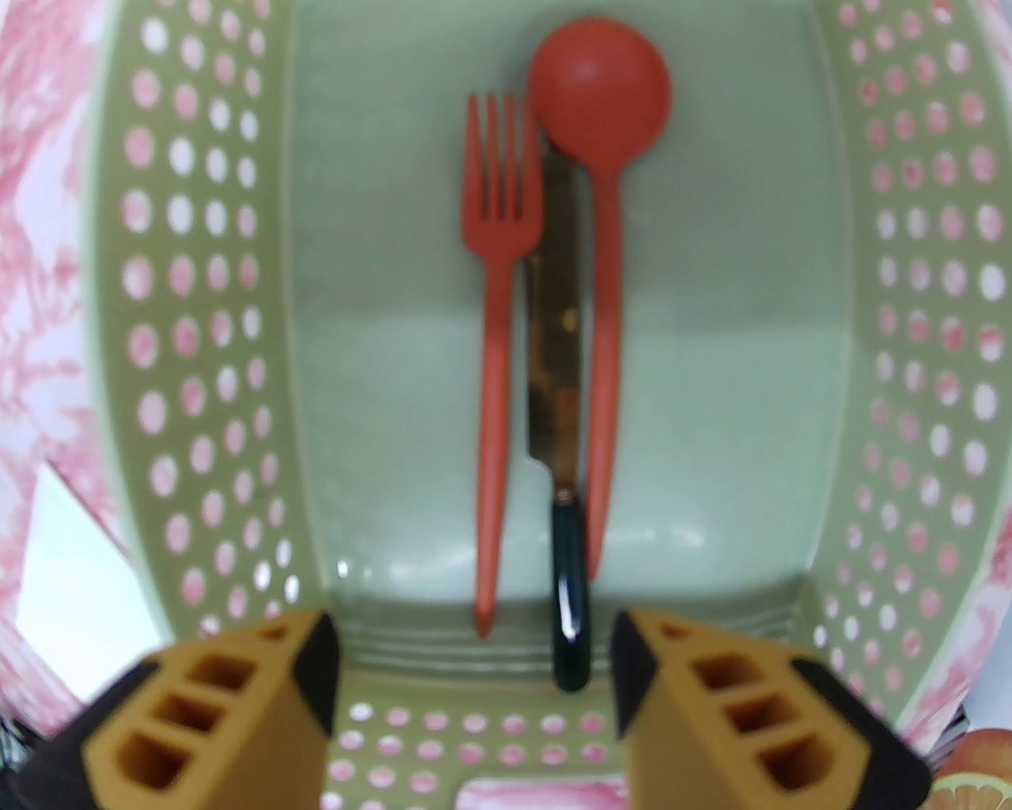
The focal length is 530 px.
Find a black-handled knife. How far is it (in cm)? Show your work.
Pixel: (553, 266)
Edge pixels: (529, 420), (578, 419)
Apparent size = √((578 − 529)² + (420 − 419)²) = 49 px
Real size ≈ 1.5 cm
Depth = focal length × real size ÷ apparent size = 530 × 1.5 ÷ 49 = 16.2 cm
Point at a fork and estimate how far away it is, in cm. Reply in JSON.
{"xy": [504, 195], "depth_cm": 14.5}
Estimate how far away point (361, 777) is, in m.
0.14
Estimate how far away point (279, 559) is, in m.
0.15
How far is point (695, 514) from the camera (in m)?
0.16
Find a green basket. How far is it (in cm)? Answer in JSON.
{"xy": [286, 282], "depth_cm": 15.8}
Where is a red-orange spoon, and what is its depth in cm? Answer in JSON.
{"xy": [602, 91], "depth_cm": 12.3}
